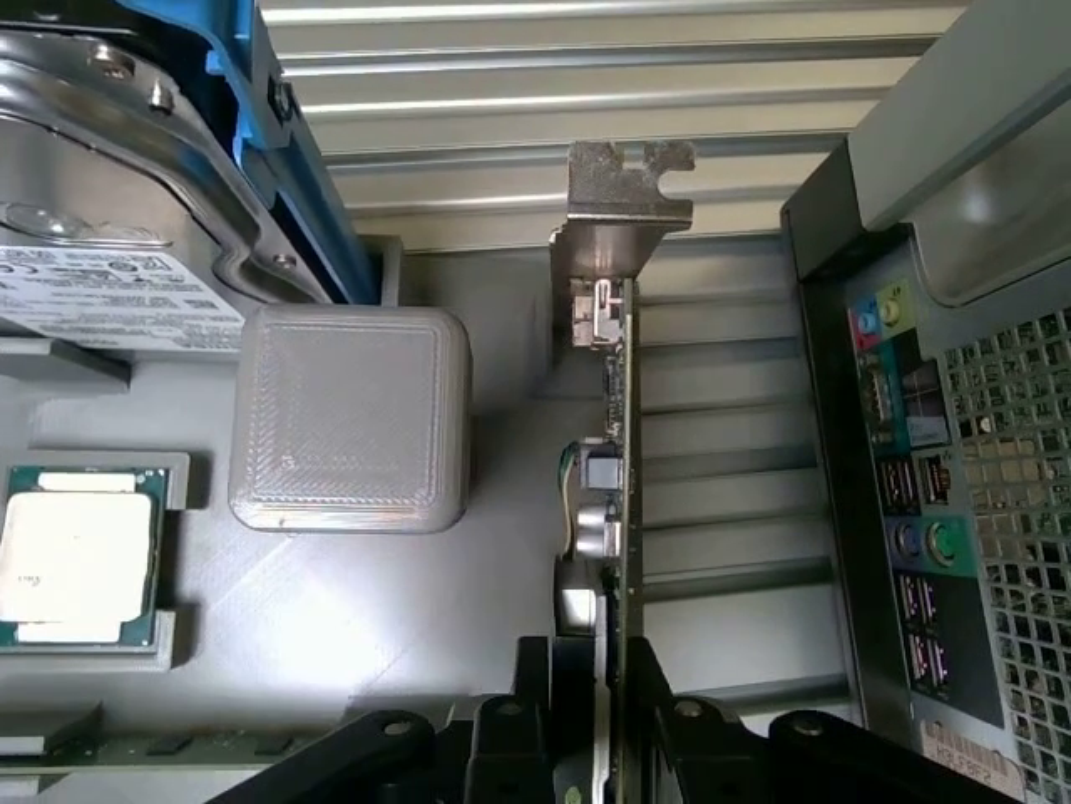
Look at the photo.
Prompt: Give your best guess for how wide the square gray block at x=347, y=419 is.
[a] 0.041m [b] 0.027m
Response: b

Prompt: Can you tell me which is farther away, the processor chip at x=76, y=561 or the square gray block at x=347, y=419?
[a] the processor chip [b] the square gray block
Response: a

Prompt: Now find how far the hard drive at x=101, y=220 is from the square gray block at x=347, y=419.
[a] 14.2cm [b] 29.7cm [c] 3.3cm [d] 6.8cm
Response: d

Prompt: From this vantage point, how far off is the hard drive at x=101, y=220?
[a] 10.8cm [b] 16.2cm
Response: a

